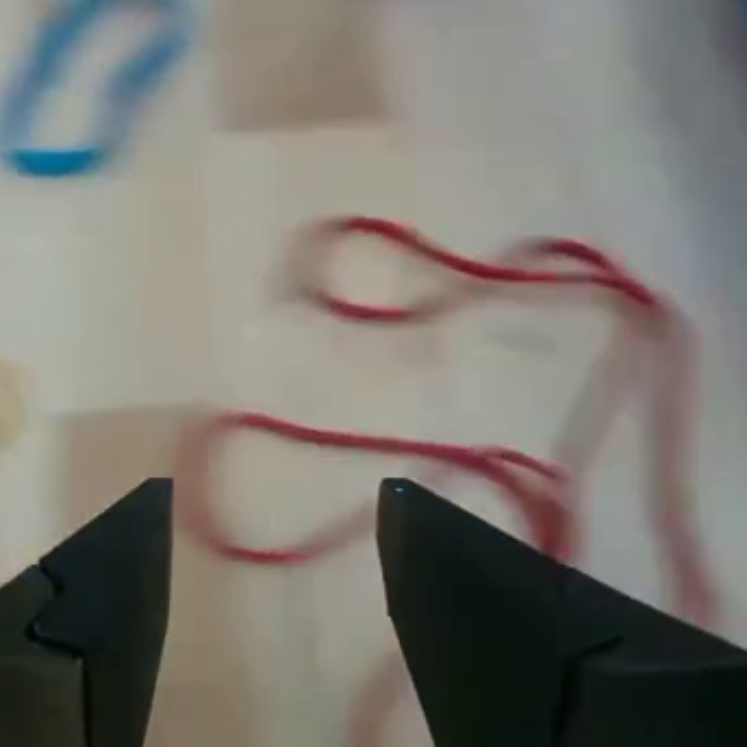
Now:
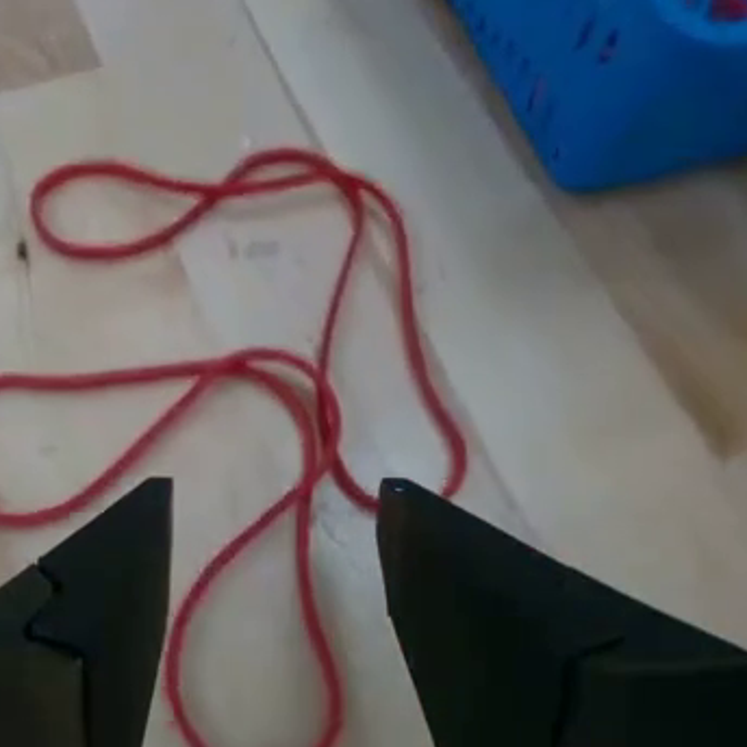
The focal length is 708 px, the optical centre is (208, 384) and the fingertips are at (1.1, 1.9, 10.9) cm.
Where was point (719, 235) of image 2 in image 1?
out of view
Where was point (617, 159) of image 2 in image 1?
out of view
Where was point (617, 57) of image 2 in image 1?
out of view
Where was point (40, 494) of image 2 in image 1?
[267, 534]
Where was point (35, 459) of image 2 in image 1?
[270, 501]
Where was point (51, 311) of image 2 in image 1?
[306, 361]
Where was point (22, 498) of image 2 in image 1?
[250, 534]
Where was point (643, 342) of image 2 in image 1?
out of view
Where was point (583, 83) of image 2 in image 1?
out of view
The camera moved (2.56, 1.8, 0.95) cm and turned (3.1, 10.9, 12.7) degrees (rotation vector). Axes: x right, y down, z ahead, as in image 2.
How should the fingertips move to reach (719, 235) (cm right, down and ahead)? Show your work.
Match in image 1: out of view, so can't triangulate
Estimated depth ≈ 16.4 cm
Right of the camera ≈ 12.0 cm
Down from the camera ≈ -3.5 cm
Offset = (right, down, depth) − fingertips = (12.0, -3.5, 16.4) − (1.1, 1.9, 10.9) = (10.9, -5.4, 5.5) cm
Would closing now pinch that exact spot? no
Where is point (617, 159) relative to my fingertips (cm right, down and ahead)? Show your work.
Match in image 1: out of view, so can't triangulate
Estimated depth ≈ 15.6 cm
Right of the camera = (x − centre x) × depth / focal length = (617 − 208) × 15.6 / 708 = 9.0 cm
Down from the camera = (y − centre y) × depth / focal length = (159 − 384) × 15.6 / 708 = -5.0 cm
Offset = (right, down, depth) − fingertips = (9.0, -5.0, 15.6) − (1.1, 1.9, 10.9) = (7.9, -6.9, 4.7) cm
Would closing now pinch that exact spot? no
